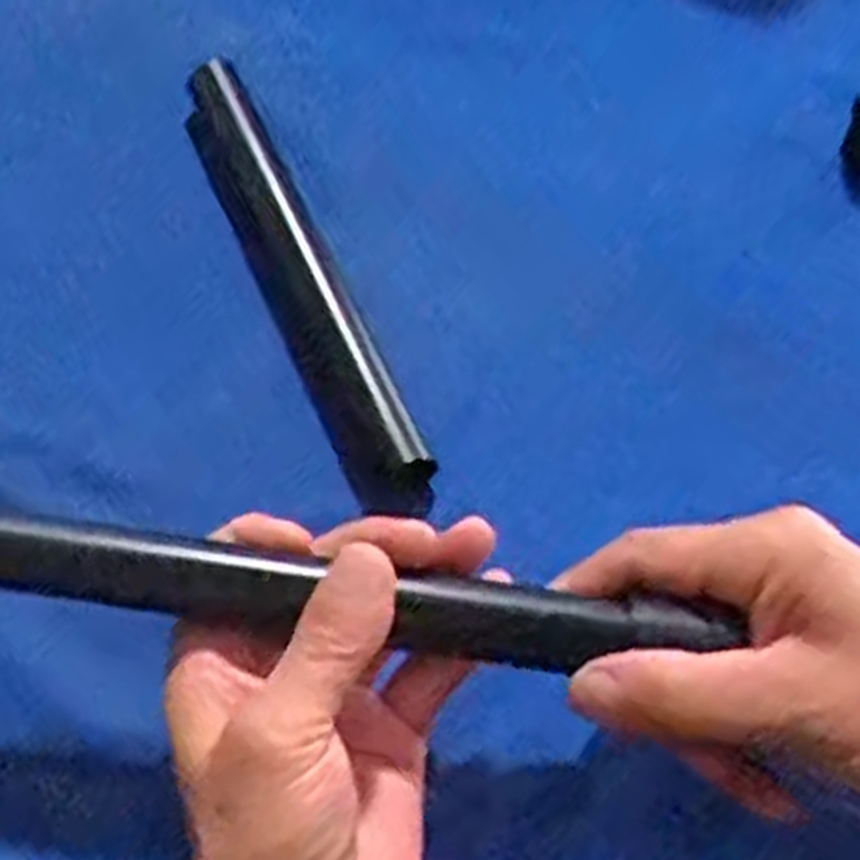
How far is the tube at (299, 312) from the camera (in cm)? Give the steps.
Edges: (192, 72), (415, 518)
Physical span ≈ 20.2 cm
Span in pixels = √((415 - 192)² + (518 - 72)²) = 499 px
Focal length ≈ 1220 px
Depth = focal length × physical span / span in pixels = 1220 × 20.2 / 499 = 49.4 cm
